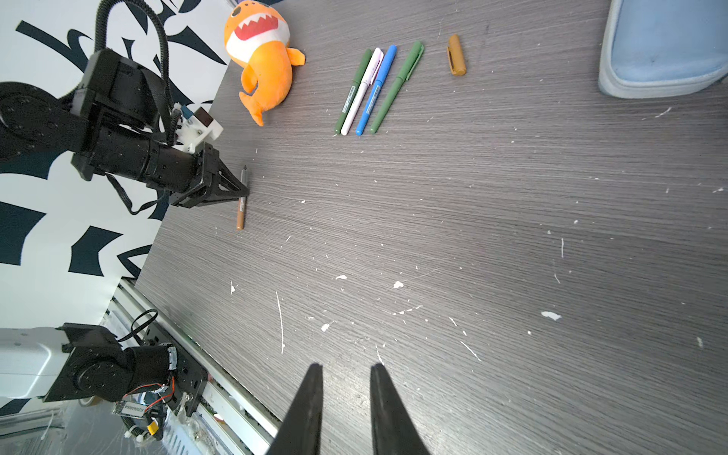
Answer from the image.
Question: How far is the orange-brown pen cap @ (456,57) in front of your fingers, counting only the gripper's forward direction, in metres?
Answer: Still 0.318 m.

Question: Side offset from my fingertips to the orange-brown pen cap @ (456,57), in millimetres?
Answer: 143 mm right.

